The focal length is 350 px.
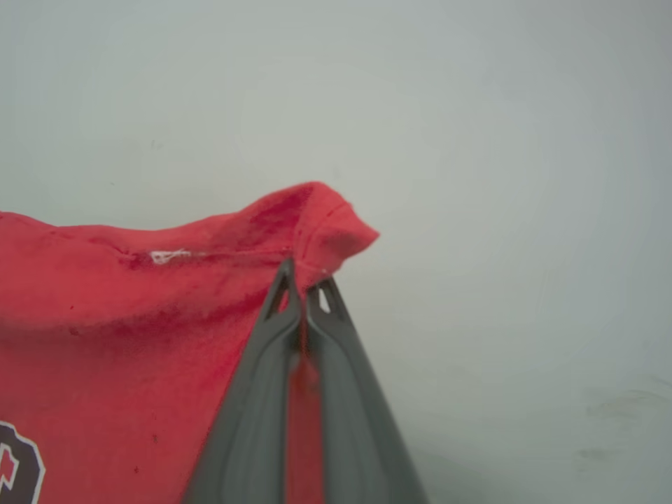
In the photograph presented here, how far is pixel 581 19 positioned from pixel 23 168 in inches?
36.23

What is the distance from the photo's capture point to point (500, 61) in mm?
364

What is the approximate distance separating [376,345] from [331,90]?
1.191 feet

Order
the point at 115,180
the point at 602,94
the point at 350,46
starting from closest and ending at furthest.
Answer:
the point at 602,94, the point at 350,46, the point at 115,180

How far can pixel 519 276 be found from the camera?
0.43m

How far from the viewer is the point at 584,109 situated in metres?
0.36

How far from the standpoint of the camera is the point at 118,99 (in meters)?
0.51

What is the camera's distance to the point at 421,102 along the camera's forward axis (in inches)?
15.69

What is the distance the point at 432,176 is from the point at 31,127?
726 mm

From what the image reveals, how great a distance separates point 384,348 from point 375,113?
1.087ft

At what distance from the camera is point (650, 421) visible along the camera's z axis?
1.477ft

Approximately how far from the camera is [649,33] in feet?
1.05

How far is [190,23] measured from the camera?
438mm

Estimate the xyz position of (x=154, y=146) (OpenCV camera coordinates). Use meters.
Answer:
(-0.292, -0.170, 0.518)

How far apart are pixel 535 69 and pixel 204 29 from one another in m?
0.40

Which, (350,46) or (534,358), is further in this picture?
(534,358)

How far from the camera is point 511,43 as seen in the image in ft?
1.17

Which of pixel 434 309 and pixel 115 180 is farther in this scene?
pixel 115 180

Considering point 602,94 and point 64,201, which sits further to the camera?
point 64,201

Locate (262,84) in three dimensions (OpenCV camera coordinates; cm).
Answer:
(-9.7, -22.3, 44.0)

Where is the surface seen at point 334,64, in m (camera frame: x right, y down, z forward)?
(-0.002, -0.227, 0.409)

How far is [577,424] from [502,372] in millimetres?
119

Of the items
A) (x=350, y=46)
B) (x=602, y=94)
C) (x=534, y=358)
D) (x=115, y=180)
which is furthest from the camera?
(x=115, y=180)
